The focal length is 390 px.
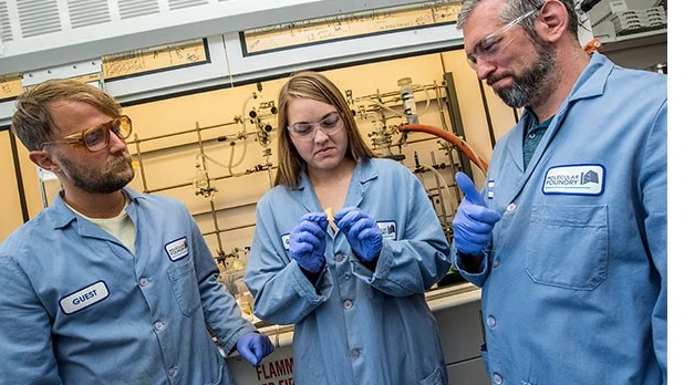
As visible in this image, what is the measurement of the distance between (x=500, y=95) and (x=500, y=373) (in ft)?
2.43

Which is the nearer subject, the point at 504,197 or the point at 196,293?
the point at 504,197

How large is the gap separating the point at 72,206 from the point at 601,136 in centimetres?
145

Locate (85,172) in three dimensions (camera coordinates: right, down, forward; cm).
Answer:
(-78, -6, 115)

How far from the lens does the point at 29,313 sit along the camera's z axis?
1.02 metres

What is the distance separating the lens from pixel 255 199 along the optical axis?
333 centimetres

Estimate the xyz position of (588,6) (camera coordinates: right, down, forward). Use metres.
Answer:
(1.08, -0.82, 1.73)

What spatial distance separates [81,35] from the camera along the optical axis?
1.51m

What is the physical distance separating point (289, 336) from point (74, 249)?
0.80 m

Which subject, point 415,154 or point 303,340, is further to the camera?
point 415,154

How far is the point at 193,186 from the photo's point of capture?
10.5ft

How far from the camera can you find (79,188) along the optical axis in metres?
1.17

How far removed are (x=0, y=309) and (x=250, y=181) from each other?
238 centimetres

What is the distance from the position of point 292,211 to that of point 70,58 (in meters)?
1.21

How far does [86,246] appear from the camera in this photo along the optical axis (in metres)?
1.12

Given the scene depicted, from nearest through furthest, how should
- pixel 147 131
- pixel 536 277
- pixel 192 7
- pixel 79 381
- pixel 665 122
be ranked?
1. pixel 665 122
2. pixel 536 277
3. pixel 79 381
4. pixel 192 7
5. pixel 147 131

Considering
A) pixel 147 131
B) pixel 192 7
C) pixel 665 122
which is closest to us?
pixel 665 122

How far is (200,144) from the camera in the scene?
3040 mm

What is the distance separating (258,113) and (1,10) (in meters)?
1.28

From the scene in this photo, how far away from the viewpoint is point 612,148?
82 cm

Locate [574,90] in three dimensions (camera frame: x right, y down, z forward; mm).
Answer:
(549, -243, 934)

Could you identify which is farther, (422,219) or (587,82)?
(422,219)

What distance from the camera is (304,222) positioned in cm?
109
